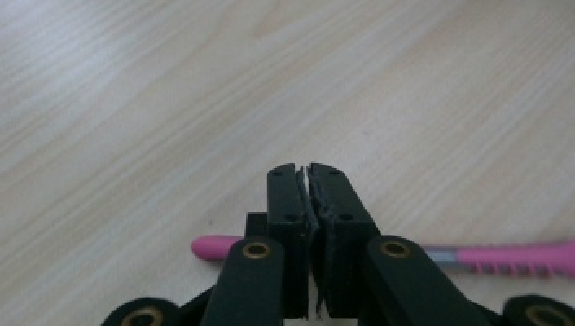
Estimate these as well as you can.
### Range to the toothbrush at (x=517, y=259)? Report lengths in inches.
The depth is 4.3 in.

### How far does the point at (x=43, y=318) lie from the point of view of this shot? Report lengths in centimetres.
Roughly 11.6 cm from the viewpoint.

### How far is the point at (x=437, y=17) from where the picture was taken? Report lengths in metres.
That's 0.164 m.

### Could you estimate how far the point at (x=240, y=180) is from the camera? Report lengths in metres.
The point at (x=240, y=180) sits about 0.134 m away.

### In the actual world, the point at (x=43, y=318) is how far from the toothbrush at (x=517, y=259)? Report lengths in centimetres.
Roughly 15.6 cm in a straight line.

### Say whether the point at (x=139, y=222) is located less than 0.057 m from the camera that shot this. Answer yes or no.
no

